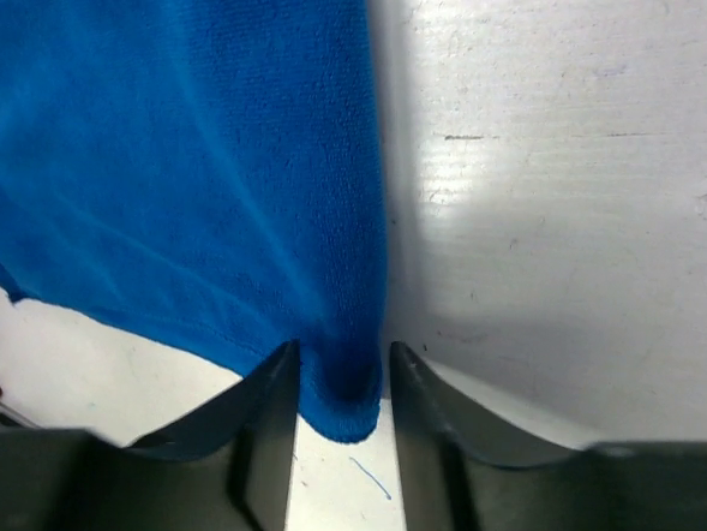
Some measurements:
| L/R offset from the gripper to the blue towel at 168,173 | left: 6.0 centimeters |
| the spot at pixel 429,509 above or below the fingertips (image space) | below |
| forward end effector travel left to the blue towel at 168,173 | 5.3 centimeters |
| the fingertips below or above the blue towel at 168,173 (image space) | below |
